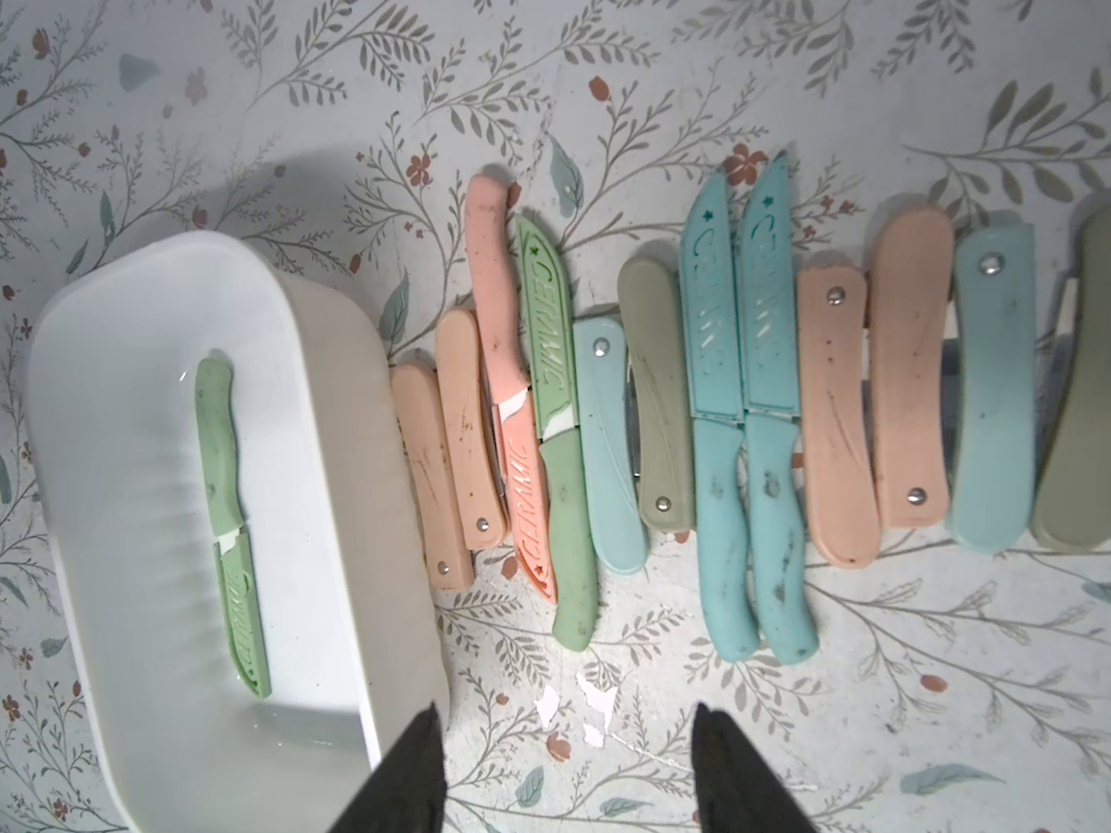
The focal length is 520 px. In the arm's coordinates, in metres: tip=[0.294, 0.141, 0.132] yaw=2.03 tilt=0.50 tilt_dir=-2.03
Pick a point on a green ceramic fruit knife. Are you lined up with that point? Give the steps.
Green ceramic fruit knife: pixel (546, 280)
Going straight down, the gripper lands at: (677, 556)
Gap right in the picture ≈ -0.054 m
Gap up in the picture ≈ 0.105 m
Picture right, in the arm's axes = (cos(yaw), sin(yaw)) = (cos(2.03), sin(2.03)) = (-0.443, 0.896)
Picture up, in the arm's axes = (-sin(yaw), cos(yaw)) = (-0.896, -0.443)
Move = gap right · picture right + gap up · picture up = -0.054 · (-0.443, 0.896) + 0.105 · (-0.896, -0.443) = (-0.070, -0.095) m
New position = tip + move = (0.294, 0.141) + (-0.070, -0.095) = (0.224, 0.046) m
Distance to move = √((-0.070)² + (-0.095)²) = 0.118 m
Lined up (within 0.02 m)? 0.118 ≥ 0.02, so no
